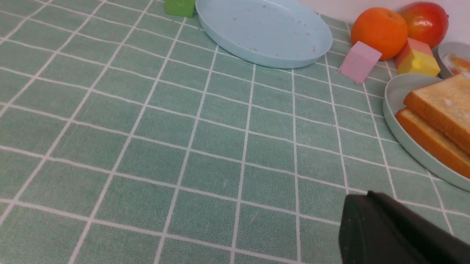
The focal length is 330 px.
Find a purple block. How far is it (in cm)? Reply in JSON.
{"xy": [362, 57], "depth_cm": 40.9}
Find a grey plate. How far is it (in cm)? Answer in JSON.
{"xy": [404, 83], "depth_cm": 42.7}
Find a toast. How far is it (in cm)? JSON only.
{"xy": [428, 136], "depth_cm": 35.2}
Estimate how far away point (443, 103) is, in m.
0.359
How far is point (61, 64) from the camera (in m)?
0.315
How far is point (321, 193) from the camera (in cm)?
29.3
